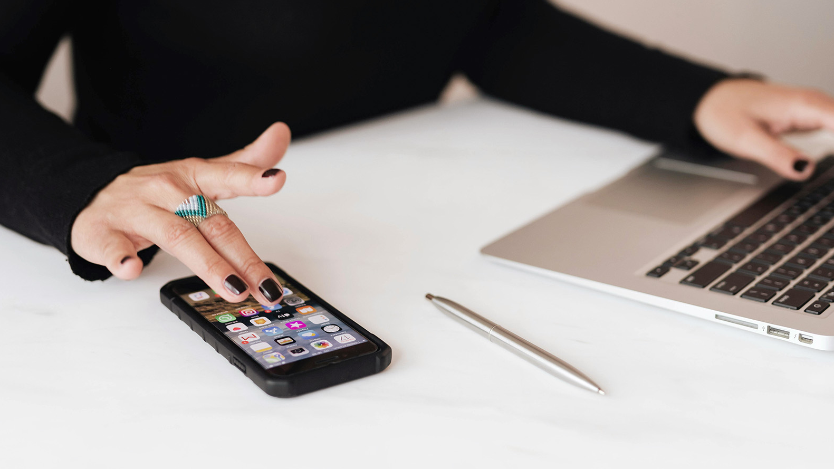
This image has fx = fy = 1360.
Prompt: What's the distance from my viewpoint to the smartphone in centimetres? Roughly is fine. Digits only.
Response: 80

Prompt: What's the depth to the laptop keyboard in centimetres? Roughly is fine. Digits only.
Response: 93

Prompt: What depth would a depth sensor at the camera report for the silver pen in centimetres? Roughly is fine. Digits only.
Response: 80

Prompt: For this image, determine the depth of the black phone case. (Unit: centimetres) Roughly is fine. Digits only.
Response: 76

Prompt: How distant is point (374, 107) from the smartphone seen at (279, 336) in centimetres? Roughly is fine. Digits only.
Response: 49

